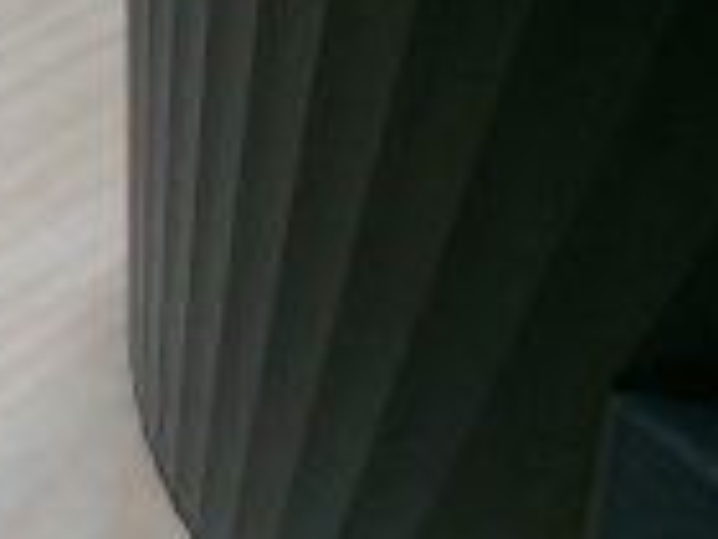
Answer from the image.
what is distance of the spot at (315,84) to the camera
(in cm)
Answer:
9.8 cm
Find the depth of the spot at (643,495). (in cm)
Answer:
9.3 cm
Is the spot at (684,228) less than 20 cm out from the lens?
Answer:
Yes
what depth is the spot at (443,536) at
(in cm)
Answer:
13.0 cm
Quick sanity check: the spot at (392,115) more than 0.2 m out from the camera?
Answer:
No
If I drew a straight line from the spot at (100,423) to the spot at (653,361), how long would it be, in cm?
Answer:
13.3 cm
